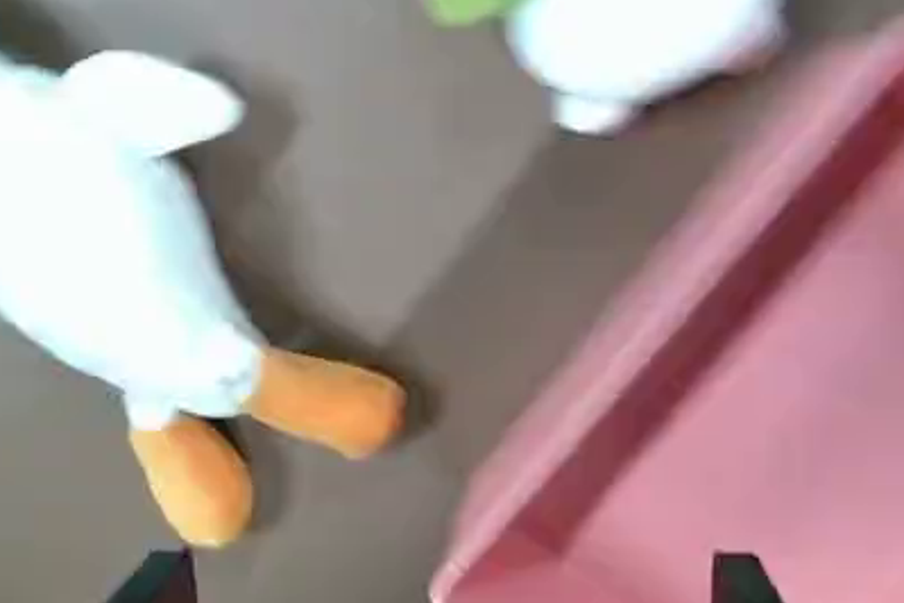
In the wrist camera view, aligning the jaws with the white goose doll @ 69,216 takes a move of 17.4cm left and 4.6cm up.
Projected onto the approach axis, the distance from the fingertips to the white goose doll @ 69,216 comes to 21.2cm.
